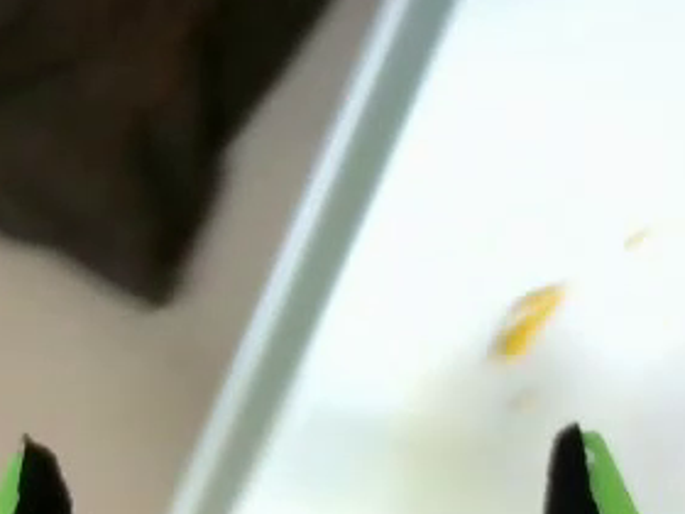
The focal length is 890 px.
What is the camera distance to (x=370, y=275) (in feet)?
0.98

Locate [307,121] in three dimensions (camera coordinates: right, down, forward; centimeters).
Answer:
(-1.2, -4.7, 30.4)

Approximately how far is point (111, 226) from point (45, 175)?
0.108ft

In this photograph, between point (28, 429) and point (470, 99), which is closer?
point (470, 99)

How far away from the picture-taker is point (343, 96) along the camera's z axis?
0.989 feet

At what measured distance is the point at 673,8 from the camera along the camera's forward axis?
0.28 m

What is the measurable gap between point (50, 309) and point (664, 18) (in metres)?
0.24

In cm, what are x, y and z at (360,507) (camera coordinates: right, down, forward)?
(0.7, 8.8, 30.5)

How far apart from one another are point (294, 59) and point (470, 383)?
126 mm

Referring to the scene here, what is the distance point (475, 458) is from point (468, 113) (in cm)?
11.7

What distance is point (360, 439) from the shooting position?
0.30 meters

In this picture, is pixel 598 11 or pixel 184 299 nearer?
pixel 598 11

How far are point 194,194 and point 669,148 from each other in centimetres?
16.2

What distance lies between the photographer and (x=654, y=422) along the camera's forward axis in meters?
0.29

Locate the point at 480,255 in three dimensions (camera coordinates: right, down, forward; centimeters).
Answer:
(4.6, 0.0, 29.5)

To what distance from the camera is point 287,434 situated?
30.7cm

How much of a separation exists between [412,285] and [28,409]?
15.5 centimetres

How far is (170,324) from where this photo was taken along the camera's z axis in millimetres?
315

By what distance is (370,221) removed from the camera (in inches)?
11.77

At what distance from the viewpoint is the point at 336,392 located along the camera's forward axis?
304 mm
